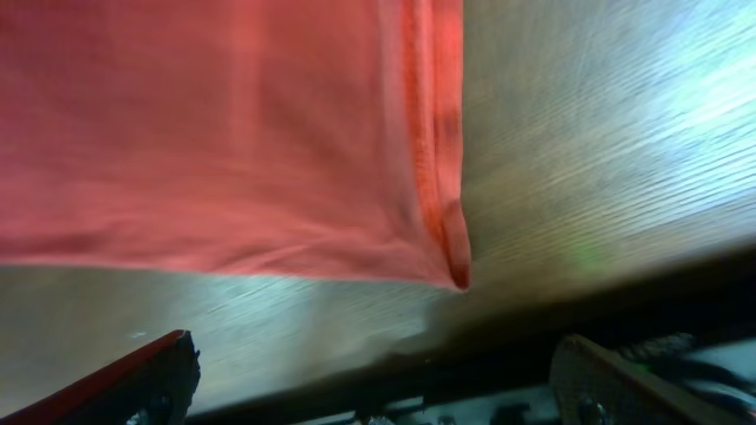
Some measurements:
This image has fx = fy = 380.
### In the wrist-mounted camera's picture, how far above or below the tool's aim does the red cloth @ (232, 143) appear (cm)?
up: 3.2

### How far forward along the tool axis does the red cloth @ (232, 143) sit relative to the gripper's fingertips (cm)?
7.8

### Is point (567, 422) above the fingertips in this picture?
no

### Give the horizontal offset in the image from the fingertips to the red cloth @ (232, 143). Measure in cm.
left: 5.7

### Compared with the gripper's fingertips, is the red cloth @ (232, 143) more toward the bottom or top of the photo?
top

